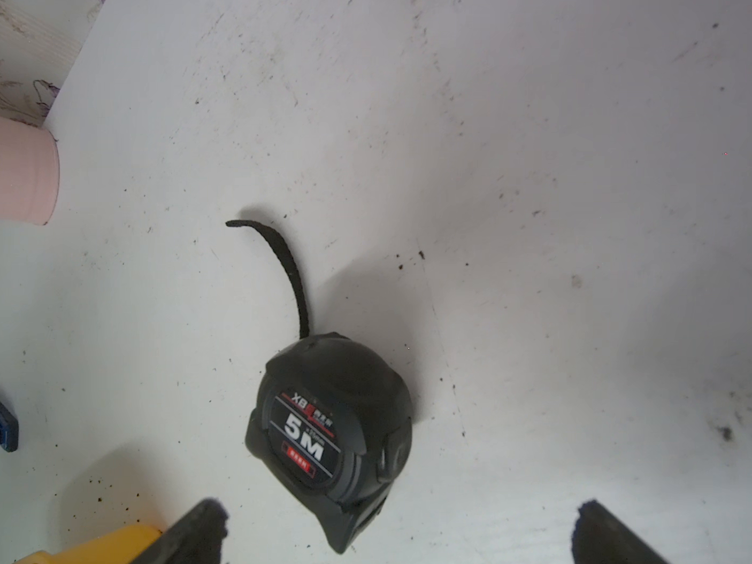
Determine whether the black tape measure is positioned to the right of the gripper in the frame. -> no
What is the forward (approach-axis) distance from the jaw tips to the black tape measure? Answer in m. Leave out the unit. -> 0.044
